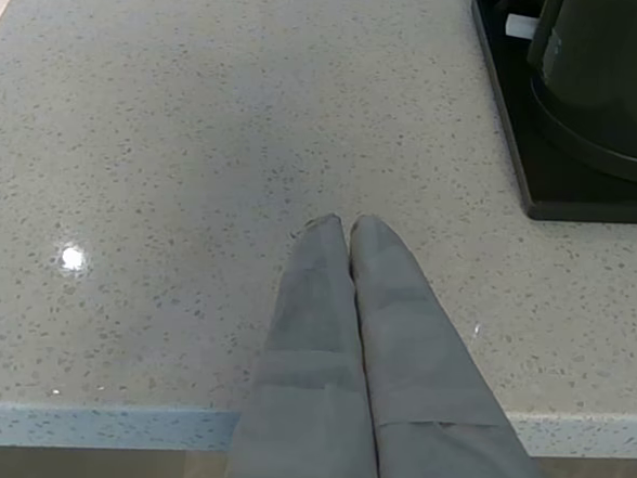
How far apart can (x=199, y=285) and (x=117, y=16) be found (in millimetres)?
280

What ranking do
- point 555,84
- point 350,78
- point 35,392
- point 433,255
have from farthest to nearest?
point 350,78
point 555,84
point 433,255
point 35,392

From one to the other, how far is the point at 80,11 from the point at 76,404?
0.350 meters

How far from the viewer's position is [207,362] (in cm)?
32.6

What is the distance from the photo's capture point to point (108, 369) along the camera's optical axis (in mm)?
322

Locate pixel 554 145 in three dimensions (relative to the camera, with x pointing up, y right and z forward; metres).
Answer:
(0.056, 0.141, 0.434)

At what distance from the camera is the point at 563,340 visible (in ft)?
1.130

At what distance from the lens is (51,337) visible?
33.2cm

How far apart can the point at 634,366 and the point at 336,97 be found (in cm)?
24.8

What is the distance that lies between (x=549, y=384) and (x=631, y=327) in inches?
2.28

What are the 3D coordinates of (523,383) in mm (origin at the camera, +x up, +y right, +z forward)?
(-67, 94, 327)

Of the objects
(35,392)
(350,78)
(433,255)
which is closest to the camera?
(35,392)

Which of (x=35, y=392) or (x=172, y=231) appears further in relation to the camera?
(x=172, y=231)

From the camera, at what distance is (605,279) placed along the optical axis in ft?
1.224

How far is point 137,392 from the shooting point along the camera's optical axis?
1.029ft

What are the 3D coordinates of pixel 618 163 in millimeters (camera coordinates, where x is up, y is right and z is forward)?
(43, 170, 414)

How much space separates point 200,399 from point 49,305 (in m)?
0.097

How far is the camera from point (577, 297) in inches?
14.29

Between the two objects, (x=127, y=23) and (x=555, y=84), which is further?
(x=127, y=23)

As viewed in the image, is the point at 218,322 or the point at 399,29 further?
the point at 399,29

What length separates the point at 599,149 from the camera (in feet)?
1.362

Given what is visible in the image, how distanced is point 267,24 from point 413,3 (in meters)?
0.117

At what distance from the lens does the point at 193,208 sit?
0.396m
